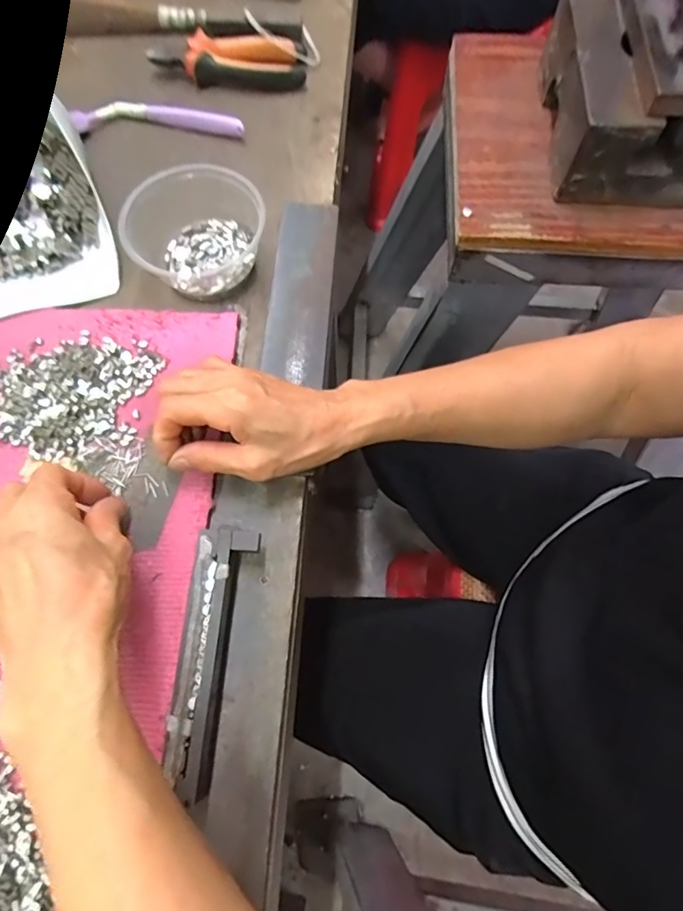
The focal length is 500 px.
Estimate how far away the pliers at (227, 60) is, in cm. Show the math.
Edge pixels: (148, 55), (306, 69)
Actual size across the view ≈ 15.7 cm
Apparent size = √((306 − 148)² + (69 − 55)²) = 159 px
Depth = focal length × actual size / apparent size = 500 × 15.7 / 159 = 49.4 cm
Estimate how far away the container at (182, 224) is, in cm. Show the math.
Edge pixels: (117, 229), (263, 229)
Actual size across the view ≈ 11.5 cm
Apparent size = 263 − 117 = 146 px
Depth = focal length × actual size / apparent size = 500 × 11.5 / 146 = 39.4 cm
